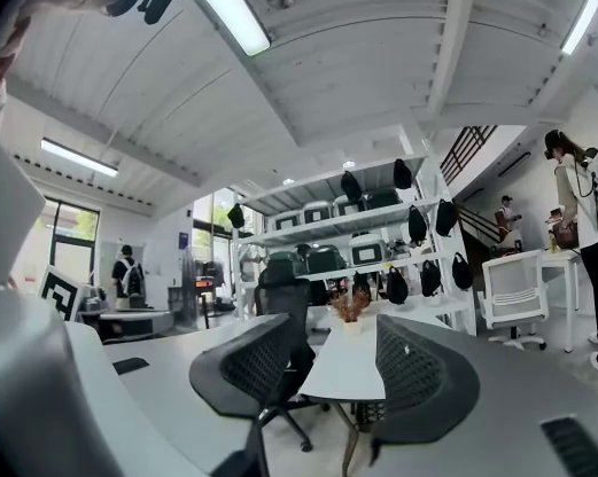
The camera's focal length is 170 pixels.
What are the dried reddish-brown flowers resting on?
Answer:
They are in a small pot on a white table.
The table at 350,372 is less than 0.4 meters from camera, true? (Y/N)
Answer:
N
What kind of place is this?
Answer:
A bright indoor office or workshop
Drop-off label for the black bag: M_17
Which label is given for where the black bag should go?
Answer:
M_17
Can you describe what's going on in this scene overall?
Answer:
This is a wide-angle view of a bright white room with desks, office chairs and a tall white shelving unit holding cases, with black bags hanging from it. A few people are standing around the room, some wearing backpacks or headgear. Large windows on the left and strip lights on the ceiling light the space.
